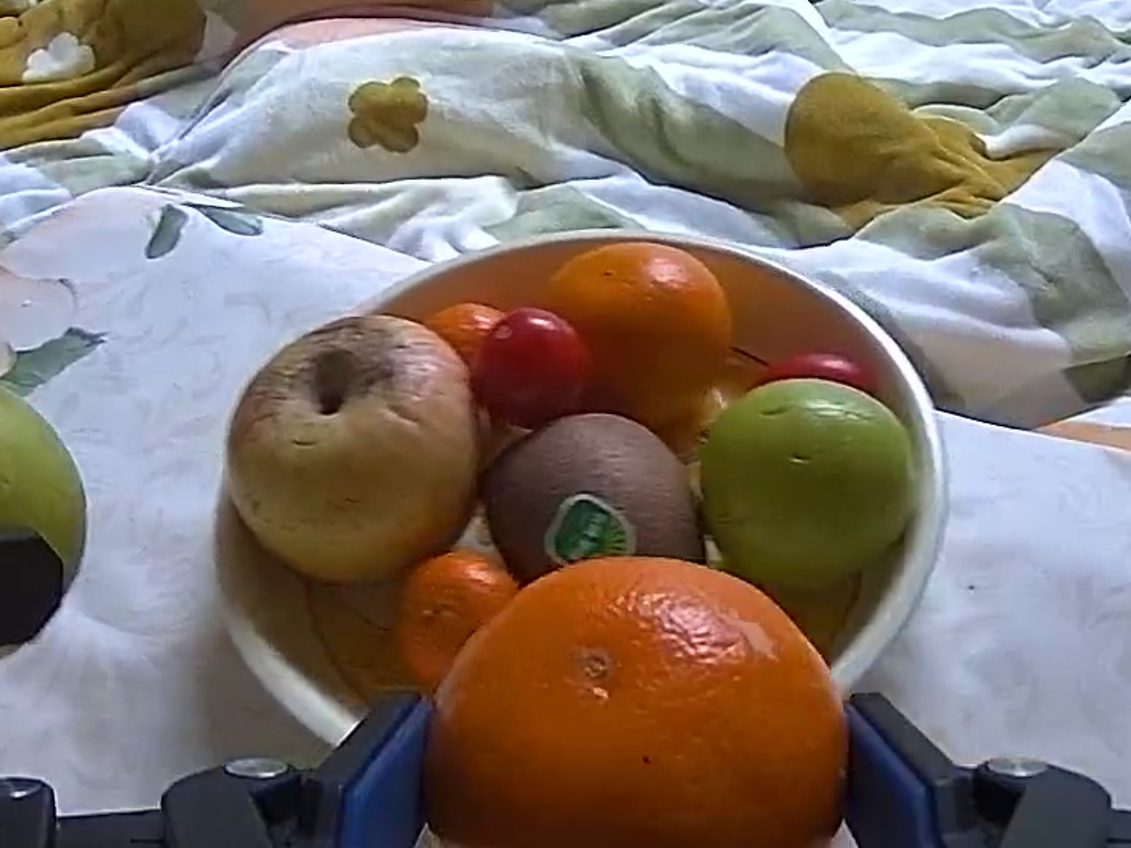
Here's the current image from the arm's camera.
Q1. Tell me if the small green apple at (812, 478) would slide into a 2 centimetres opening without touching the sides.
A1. nope

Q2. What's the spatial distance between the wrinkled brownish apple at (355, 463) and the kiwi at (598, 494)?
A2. Approximately 6.0 centimetres.

